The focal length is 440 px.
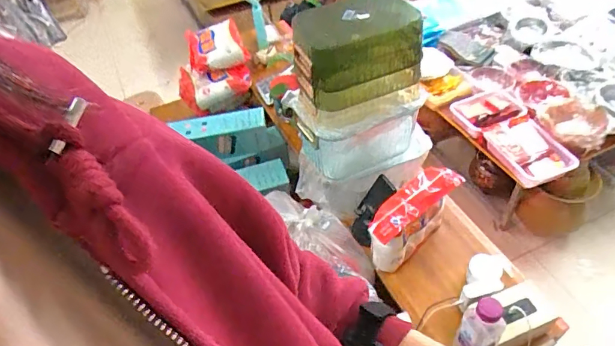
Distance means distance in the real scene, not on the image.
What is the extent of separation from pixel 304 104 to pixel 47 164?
0.806 meters

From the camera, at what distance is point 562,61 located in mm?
2264

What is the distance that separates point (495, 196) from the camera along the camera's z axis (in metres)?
2.221

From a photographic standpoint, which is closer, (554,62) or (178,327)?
(178,327)

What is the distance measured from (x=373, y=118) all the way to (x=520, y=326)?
48.1cm

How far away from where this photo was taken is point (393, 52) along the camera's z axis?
2.873ft

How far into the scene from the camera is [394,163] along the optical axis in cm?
102.5

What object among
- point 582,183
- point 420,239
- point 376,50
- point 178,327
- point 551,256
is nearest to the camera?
point 178,327

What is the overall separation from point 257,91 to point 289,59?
16.0 centimetres

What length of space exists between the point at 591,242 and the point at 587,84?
0.790 meters

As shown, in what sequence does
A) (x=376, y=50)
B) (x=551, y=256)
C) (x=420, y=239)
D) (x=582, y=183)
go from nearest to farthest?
(x=376, y=50) < (x=420, y=239) < (x=582, y=183) < (x=551, y=256)

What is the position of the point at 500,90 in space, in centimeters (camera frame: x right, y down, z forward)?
(97.5, -41.7, 220.0)

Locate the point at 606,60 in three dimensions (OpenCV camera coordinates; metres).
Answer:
(1.558, -0.583, 2.247)

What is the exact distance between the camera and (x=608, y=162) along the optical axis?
7.259 feet

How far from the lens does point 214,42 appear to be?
1.613m

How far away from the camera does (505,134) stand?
192.8cm

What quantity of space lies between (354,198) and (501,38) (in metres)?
1.958

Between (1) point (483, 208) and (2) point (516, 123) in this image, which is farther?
(1) point (483, 208)

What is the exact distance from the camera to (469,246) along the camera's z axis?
1.039 metres

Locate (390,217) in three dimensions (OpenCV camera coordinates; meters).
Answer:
(0.167, 0.088, 0.878)

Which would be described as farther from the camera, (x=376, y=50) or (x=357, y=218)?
(x=357, y=218)

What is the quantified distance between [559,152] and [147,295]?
1.969 metres

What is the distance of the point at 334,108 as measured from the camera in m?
0.874
